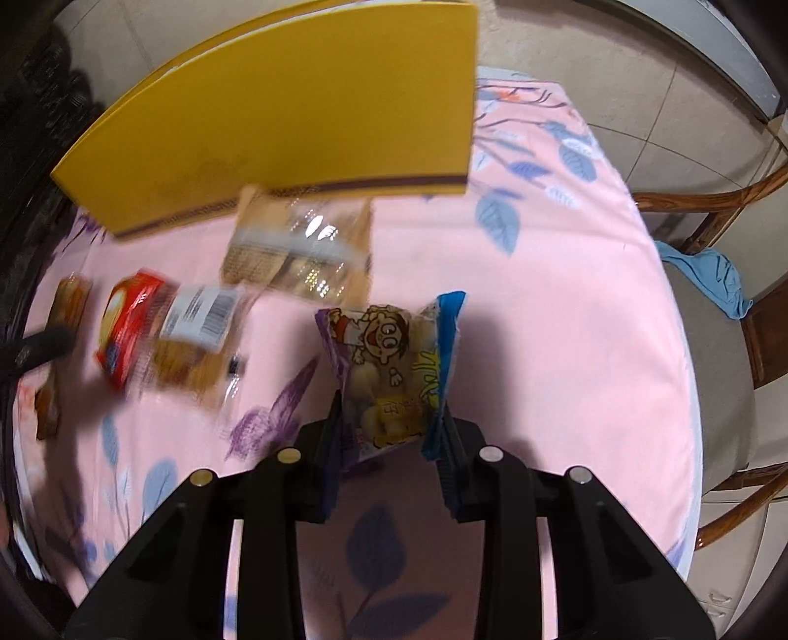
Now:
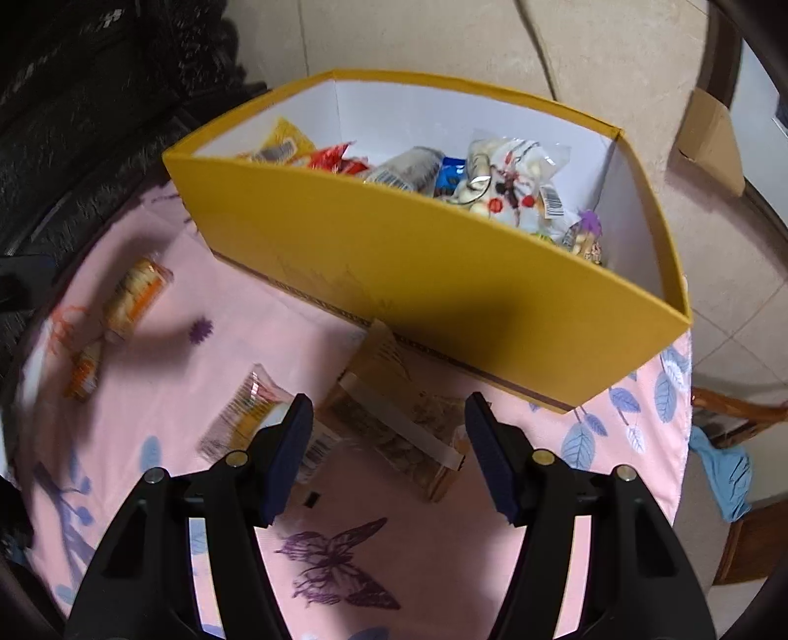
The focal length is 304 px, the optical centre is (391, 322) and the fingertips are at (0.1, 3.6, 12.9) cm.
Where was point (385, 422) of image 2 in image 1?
[270, 248]
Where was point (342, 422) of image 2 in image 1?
[234, 281]
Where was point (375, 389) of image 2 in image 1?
[253, 227]
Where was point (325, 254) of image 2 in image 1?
[181, 147]
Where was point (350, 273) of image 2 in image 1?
[205, 149]
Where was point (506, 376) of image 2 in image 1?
[384, 172]
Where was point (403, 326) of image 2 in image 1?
[268, 174]
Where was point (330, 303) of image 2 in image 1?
[207, 203]
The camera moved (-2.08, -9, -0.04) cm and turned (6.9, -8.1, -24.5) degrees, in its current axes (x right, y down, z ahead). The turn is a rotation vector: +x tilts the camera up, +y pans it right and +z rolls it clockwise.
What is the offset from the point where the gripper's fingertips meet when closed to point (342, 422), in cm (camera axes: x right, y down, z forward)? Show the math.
Match in image 1: (234, 281)
Lens distortion: too large to triangulate
Depth by eye: about 16.0 cm
Right of the camera: about -2.7 cm
Down from the camera: about 5.5 cm
Offset = (right, down, depth) - fingertips = (-2.7, 5.5, 16.0) - (0.1, 3.6, 12.9) = (-2.8, 1.9, 3.1) cm
If I closed now, would that point be between the fingertips? no
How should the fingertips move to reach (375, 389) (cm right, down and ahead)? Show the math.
Match in image 1: (253, 227)
Lens distortion: too large to triangulate
Depth by eye: about 15.6 cm
Right of the camera = (x - centre x) * depth / focal length = (375 - 391) * 15.6 / 304 = -0.8 cm
Down from the camera = (y - centre y) * depth / focal length = (389 - 322) * 15.6 / 304 = 3.4 cm
Offset = (right, down, depth) - fingertips = (-0.8, 3.4, 15.6) - (0.1, 3.6, 12.9) = (-0.9, -0.2, 2.7) cm
If I closed now, would that point be between the fingertips? no
